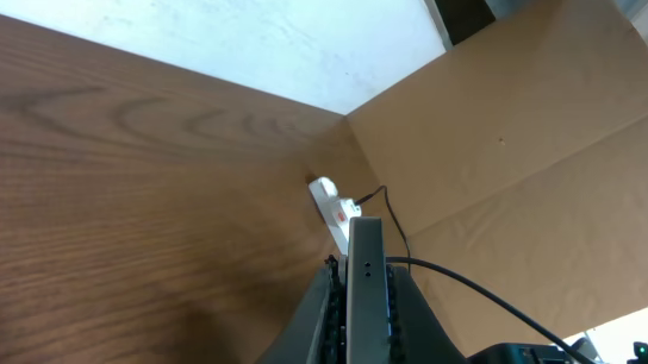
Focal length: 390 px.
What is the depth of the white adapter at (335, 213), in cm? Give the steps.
Physical size ≈ 6.4 cm
Opposite edges: (325, 219), (355, 204)
Size in pixels = √((355 − 325)² + (219 − 204)²) = 34 px
Depth = focal length × physical size / size in pixels = 390 × 6.4 / 34 = 73.4 cm
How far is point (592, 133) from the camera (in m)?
0.990
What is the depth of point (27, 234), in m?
0.293
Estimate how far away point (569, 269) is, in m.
0.987
